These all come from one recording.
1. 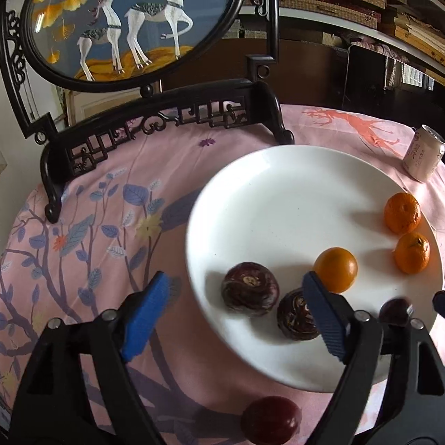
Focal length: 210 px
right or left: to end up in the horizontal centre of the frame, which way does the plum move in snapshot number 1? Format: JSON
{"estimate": "left"}
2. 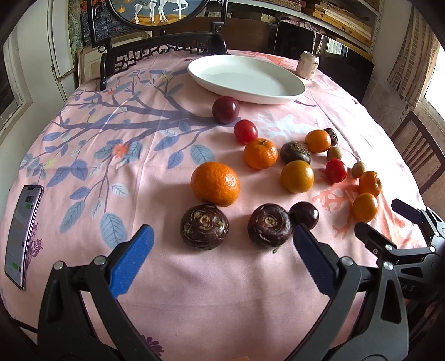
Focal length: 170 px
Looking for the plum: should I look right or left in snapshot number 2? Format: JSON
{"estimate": "right"}
